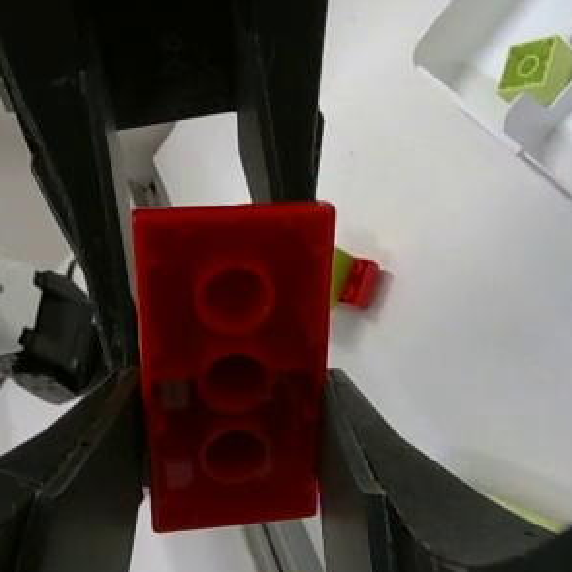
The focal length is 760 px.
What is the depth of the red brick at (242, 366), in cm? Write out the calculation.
True size ≈ 3.0 cm
Opposite edges: (142, 371), (326, 362)
Size in the image = √((326 − 142)² + (371 − 362)²) = 184 px
Distance from the camera = focal length × true size ÷ size in the image = 760 × 3.0 ÷ 184 = 12.4 cm
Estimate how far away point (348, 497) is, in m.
0.093
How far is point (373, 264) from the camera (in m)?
0.483
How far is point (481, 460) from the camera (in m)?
0.388
